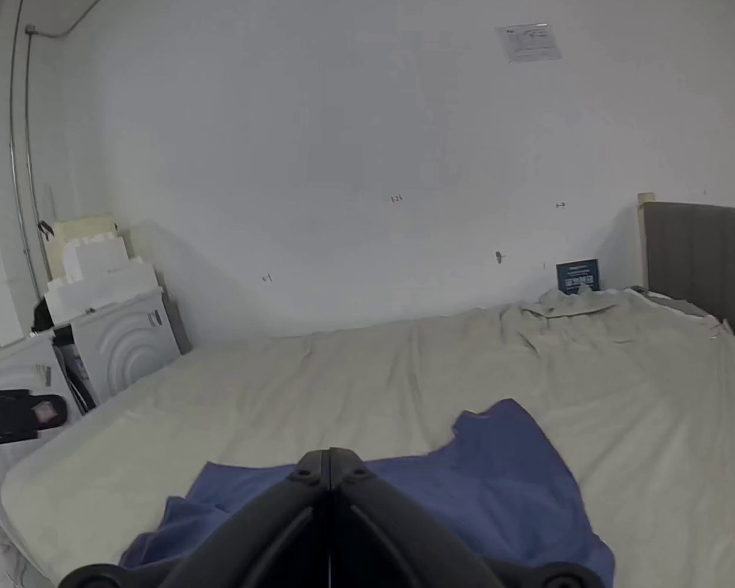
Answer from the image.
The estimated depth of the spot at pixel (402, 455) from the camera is 51.9 cm.
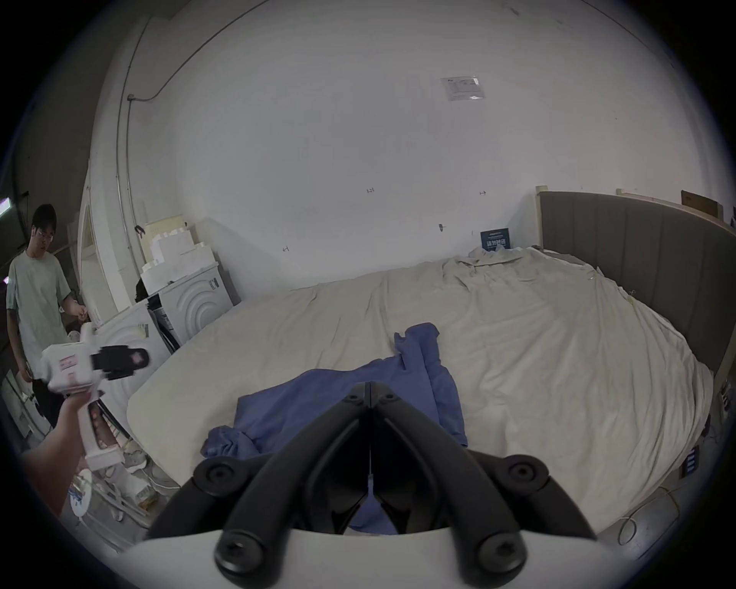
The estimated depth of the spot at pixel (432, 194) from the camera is 106.7 cm.
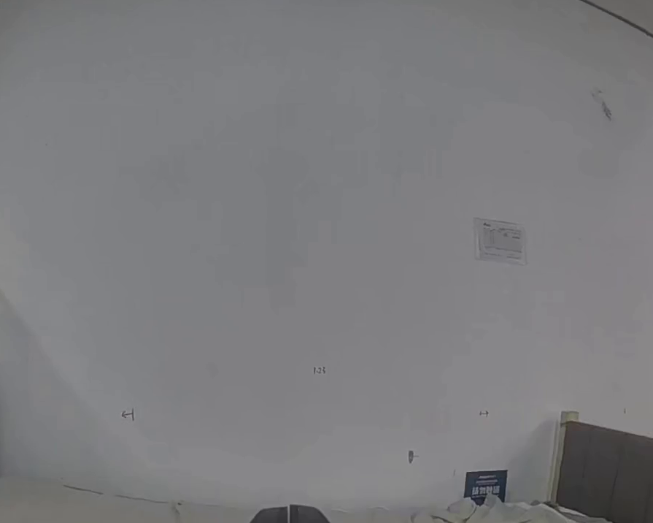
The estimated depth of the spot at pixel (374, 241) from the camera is 145.9 cm.
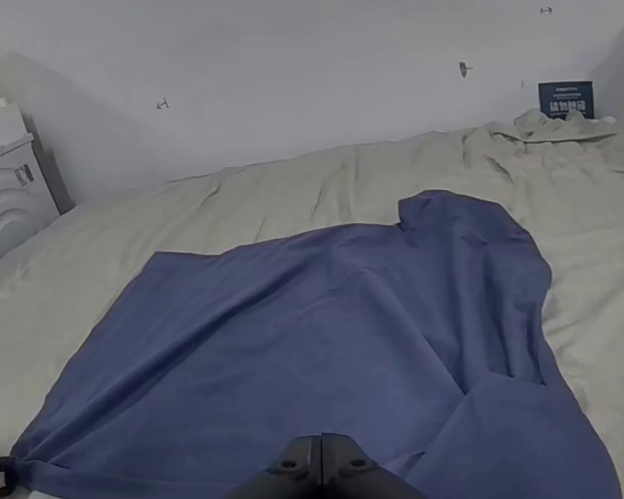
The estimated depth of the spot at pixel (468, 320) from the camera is 38.7 cm.
